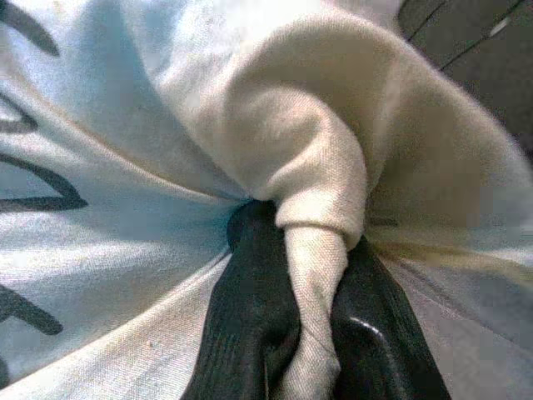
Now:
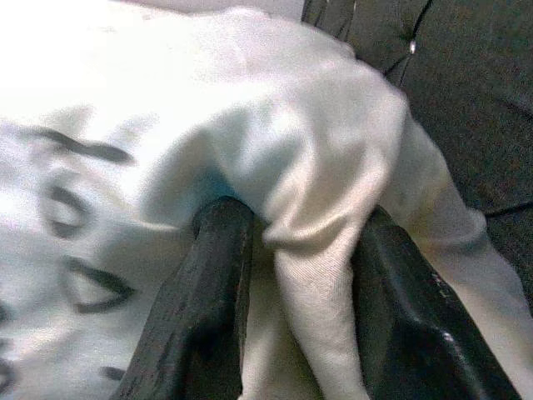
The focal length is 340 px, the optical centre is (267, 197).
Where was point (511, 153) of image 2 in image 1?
out of view
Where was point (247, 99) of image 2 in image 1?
out of view
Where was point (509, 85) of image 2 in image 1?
out of view
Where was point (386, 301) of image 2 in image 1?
on the gripper
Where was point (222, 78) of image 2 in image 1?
out of view
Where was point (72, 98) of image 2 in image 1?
out of view
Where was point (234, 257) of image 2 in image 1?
on the gripper
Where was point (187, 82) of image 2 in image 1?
out of view
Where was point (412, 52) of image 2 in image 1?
out of view
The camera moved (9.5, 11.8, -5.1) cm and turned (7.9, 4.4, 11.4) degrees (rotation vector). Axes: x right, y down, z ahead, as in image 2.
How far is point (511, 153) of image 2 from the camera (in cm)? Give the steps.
Match in image 1: out of view, so can't triangulate
Depth: about 22.0 cm
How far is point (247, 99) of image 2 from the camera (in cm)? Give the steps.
Match in image 1: out of view, so can't triangulate
Depth: about 8.6 cm
